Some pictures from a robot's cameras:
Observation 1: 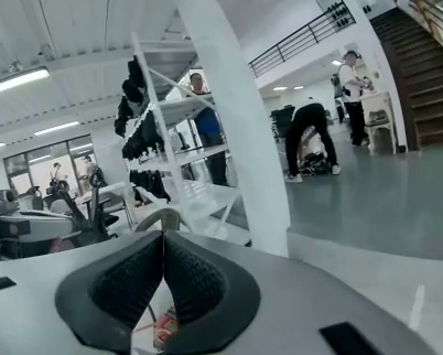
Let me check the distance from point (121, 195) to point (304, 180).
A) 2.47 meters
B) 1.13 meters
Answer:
A) 2.47 meters
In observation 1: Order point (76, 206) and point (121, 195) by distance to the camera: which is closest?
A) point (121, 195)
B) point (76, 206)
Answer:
B) point (76, 206)
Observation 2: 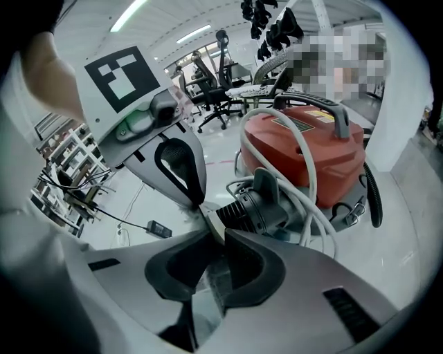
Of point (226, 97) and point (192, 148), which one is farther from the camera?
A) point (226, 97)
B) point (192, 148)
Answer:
A) point (226, 97)
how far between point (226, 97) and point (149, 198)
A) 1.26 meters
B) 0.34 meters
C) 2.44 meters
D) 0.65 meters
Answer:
A) 1.26 meters
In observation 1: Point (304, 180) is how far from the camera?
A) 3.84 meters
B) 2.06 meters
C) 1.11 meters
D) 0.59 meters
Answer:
B) 2.06 meters
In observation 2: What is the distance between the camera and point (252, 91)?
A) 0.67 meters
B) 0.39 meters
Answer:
B) 0.39 meters
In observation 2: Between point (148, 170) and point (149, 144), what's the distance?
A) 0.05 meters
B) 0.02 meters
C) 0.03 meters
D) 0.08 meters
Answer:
C) 0.03 meters
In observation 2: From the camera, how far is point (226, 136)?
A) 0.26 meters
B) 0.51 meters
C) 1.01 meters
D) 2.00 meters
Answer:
C) 1.01 meters
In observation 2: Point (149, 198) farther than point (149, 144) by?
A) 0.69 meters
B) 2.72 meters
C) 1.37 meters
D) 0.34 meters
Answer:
A) 0.69 meters
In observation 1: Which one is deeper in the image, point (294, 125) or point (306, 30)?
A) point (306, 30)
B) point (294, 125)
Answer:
A) point (306, 30)
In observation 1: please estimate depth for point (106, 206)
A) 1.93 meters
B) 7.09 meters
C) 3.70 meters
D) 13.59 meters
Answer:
A) 1.93 meters
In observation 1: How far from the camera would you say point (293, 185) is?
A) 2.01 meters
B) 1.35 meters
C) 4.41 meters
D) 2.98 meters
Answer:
A) 2.01 meters
